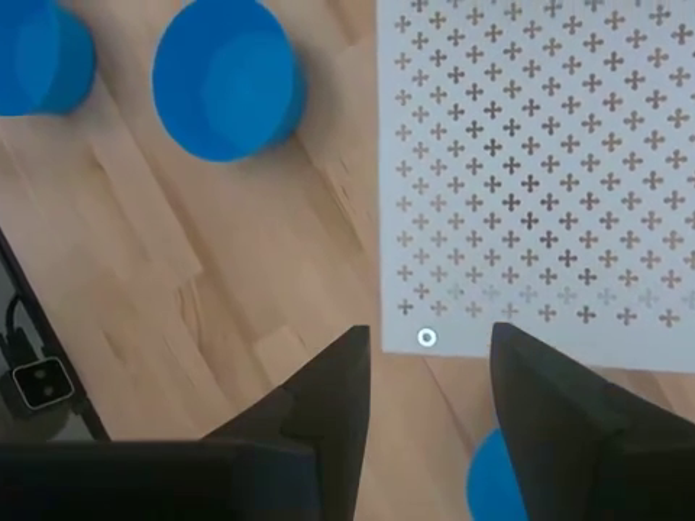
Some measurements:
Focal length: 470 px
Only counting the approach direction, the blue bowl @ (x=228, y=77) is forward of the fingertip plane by 0.313 meters.
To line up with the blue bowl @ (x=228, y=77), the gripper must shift left.
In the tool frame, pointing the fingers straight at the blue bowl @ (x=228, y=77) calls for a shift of 0.143 meters left and 0.065 meters up.
